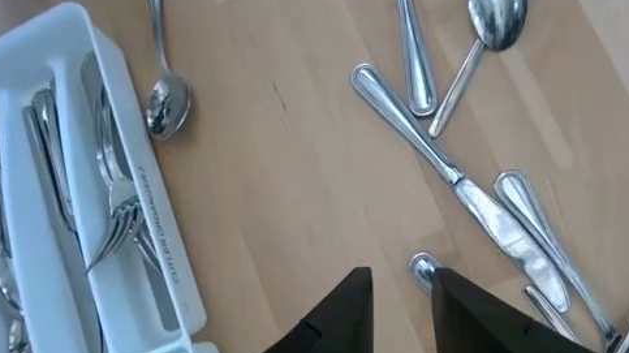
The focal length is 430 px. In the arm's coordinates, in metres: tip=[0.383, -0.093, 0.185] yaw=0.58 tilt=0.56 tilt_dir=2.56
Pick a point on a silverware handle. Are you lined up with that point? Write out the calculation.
Silverware handle: pixel (373, 89)
Going straight down, the gripper lands at: (442, 288)
Offset right in the picture ≈ -0.046 m
Offset up in the picture ≈ 0.142 m
Picture right, in the arm's axes = (cos(yaw), sin(yaw)) = (cos(0.58), sin(0.58)) = (0.836, 0.548)
Picture up, in the arm's axes = (-sin(yaw), cos(yaw)) = (-0.548, 0.836)
Move = offset right × picture right + offset up × picture up = -0.046 × (0.836, 0.548) + 0.142 × (-0.548, 0.836) = (-0.116, 0.094) m
Goal = tip + move = (0.383, -0.093) + (-0.116, 0.094) = (0.267, 0.001) m
Length of the move = √((-0.116)² + 0.094²) = 0.149 m
Lined up (within 0.02 m)? 0.149 ≥ 0.02, so no
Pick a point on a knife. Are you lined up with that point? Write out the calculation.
Knife: pixel (507, 232)
Going straight down, the gripper lands at: (442, 288)
Offset right in the picture ≈ 0.044 m
Offset up in the picture ≈ 0.037 m
Picture right, in the arm's axes = (cos(yaw), sin(yaw)) = (cos(0.58), sin(0.58)) = (0.836, 0.548)
Picture up, in the arm's axes = (-sin(yaw), cos(yaw)) = (-0.548, 0.836)
Move = offset right × picture right + offset up × picture up = 0.044 × (0.836, 0.548) + 0.037 × (-0.548, 0.836) = (0.017, 0.055) m
Goal = tip + move = (0.383, -0.093) + (0.017, 0.055) = (0.400, -0.038) m
Length of the move = √(0.017² + 0.055²) = 0.058 m
Lined up (within 0.02 m)? 0.058 ≥ 0.02, so no
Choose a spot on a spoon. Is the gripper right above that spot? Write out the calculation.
Spoon: pixel (500, 12)
Going straight down, the gripper lands at: (442, 288)
Offset right in the picture ≈ 0.045 m
Offset up in the picture ≈ 0.187 m
Picture right, in the arm's axes = (cos(yaw), sin(yaw)) = (cos(0.58), sin(0.58)) = (0.836, 0.548)
Picture up, in the arm's axes = (-sin(yaw), cos(yaw)) = (-0.548, 0.836)
Move = offset right × picture right + offset up × picture up = 0.045 × (0.836, 0.548) + 0.187 × (-0.548, 0.836) = (-0.065, 0.181) m
Goal = tip + move = (0.383, -0.093) + (-0.065, 0.181) = (0.318, 0.088) m
Length of the move = √((-0.065)² + 0.181²) = 0.192 m
Lined up (within 0.02 m)? 0.192 ≥ 0.02, so no
